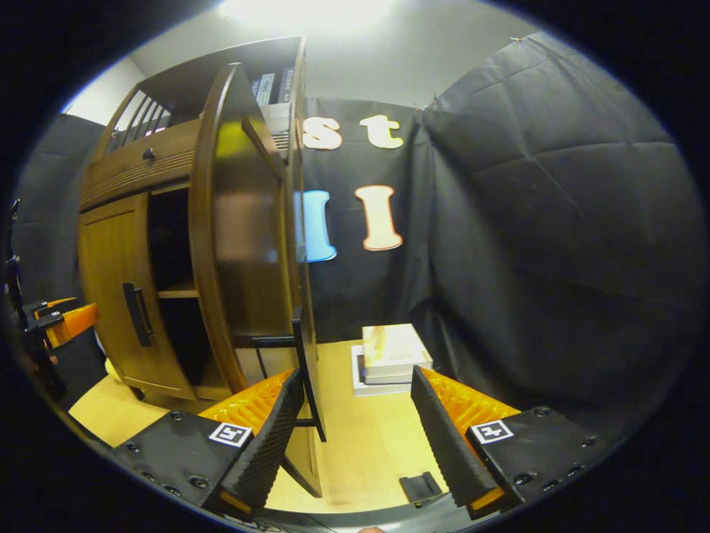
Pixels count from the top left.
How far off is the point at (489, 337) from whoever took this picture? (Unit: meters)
roughly 0.691 meters

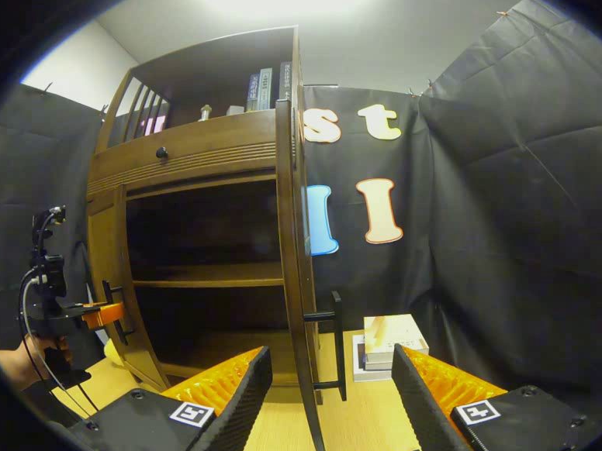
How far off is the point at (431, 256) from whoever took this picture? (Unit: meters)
roughly 1.031 meters

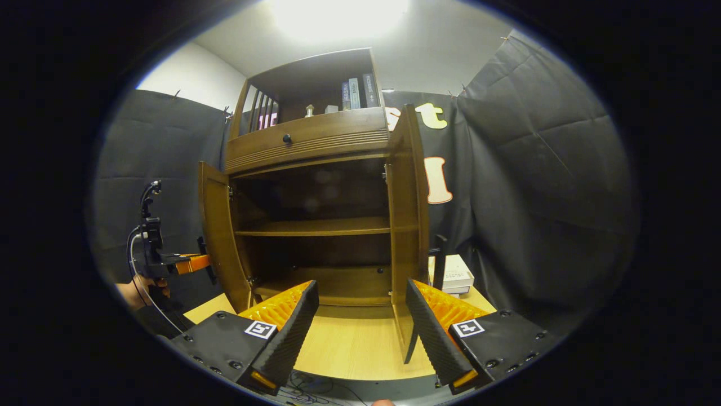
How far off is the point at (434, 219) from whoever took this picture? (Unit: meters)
roughly 1.077 meters

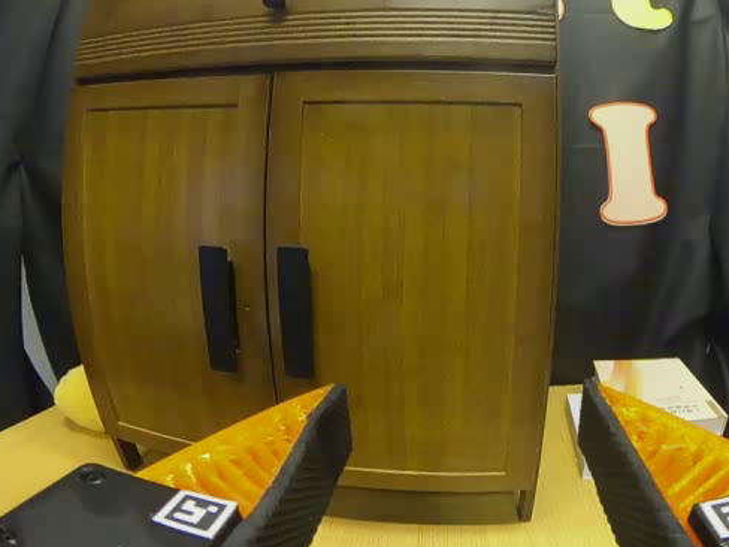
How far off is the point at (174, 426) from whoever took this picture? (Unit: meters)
roughly 0.545 meters

